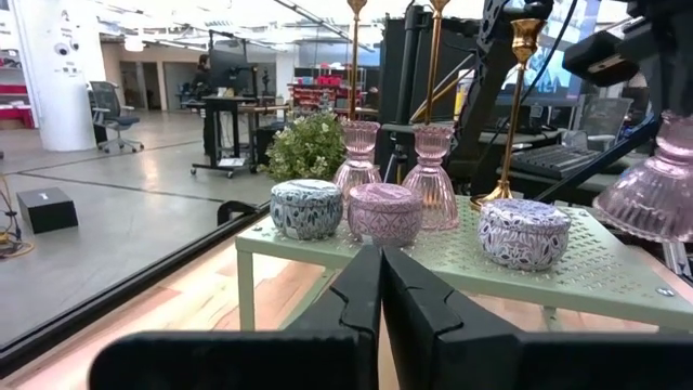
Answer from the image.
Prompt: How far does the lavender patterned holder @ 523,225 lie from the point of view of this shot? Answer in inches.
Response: Roughly 10.6 inches.

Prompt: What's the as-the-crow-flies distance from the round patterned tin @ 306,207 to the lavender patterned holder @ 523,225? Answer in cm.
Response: Best guess: 17.7 centimetres.

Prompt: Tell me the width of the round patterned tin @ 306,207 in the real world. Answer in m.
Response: Approximately 0.066 metres.

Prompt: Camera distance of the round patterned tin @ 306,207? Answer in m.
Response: Approximately 0.309 metres.

